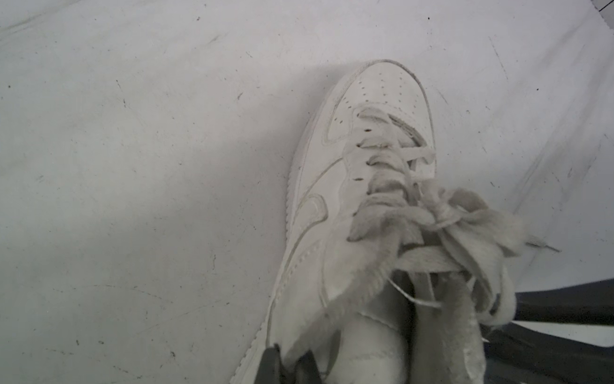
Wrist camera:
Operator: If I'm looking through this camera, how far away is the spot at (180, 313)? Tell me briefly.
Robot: Approximately 0.162 m.
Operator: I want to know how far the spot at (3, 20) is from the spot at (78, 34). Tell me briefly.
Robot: Roughly 0.040 m in a straight line.
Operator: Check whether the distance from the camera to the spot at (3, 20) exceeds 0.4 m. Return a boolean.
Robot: false
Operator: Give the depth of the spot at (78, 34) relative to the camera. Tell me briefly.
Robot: Estimated at 0.187 m.
